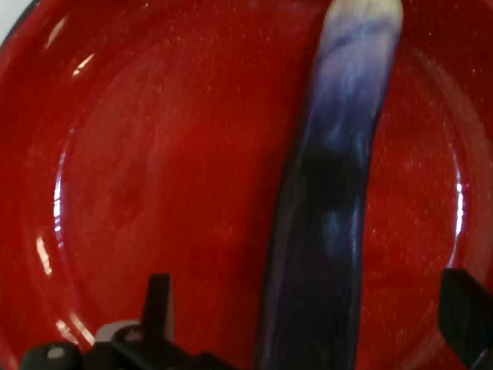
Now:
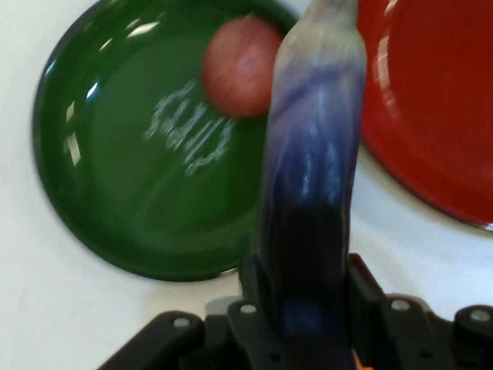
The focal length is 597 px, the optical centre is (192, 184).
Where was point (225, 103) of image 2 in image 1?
out of view
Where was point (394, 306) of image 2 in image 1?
on the gripper
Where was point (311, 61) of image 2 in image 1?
moved
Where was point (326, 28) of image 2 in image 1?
moved
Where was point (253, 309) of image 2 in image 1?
on the gripper
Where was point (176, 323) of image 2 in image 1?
on the gripper
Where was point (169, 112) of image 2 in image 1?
out of view
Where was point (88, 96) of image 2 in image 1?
out of view
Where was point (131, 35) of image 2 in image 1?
out of view
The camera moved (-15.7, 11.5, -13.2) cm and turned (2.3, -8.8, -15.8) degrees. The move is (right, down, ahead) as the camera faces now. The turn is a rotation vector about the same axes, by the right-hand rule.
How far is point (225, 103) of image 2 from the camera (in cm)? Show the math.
Same point in image 1: out of view, so can't triangulate
Depth ≈ 39.9 cm
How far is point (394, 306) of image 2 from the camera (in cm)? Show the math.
Same point in image 1: it moves with the camera, so can't triangulate
Depth ≈ 13.3 cm
